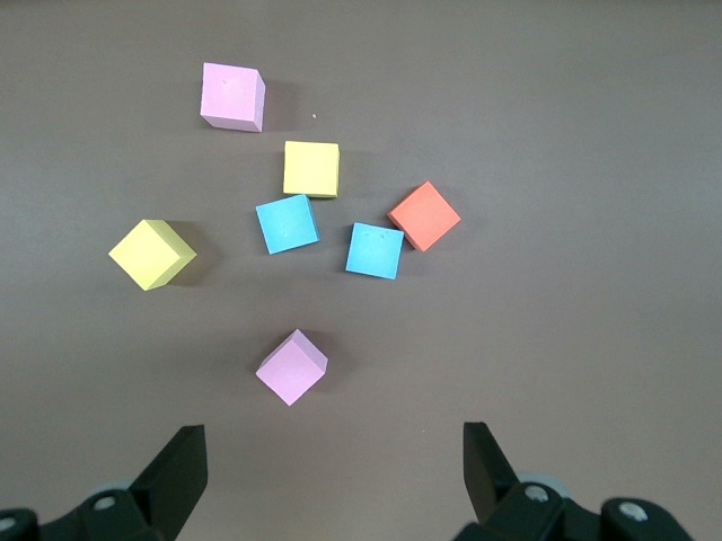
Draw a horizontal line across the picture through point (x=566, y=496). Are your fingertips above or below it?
Above.
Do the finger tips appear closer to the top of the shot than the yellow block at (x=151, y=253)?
No.
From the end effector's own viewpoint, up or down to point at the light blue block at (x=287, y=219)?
Up.
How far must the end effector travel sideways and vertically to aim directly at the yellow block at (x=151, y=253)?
23.7cm to the left, then 4.1cm up.
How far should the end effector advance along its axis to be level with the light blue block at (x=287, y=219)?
36.7cm.
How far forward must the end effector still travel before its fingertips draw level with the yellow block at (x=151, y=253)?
36.1cm.
